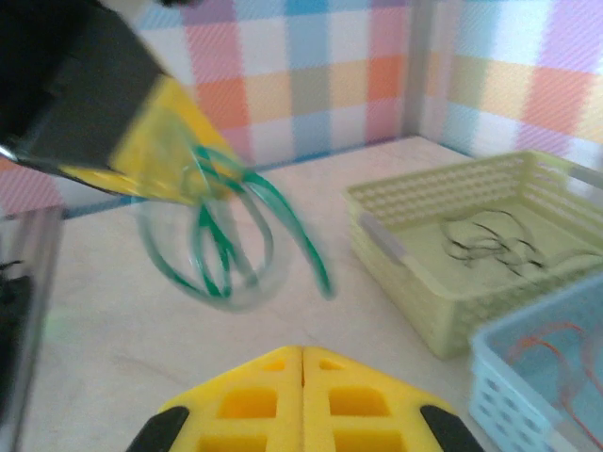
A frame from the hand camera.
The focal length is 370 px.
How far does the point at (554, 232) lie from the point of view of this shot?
46.9 cm
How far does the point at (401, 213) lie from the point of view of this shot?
47.8 cm
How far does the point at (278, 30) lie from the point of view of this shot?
64.2 cm
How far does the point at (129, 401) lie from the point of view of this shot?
31.0 cm
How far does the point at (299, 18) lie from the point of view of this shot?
64.6 cm
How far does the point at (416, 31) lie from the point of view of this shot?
73.5 cm
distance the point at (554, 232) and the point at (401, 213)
19.5 cm
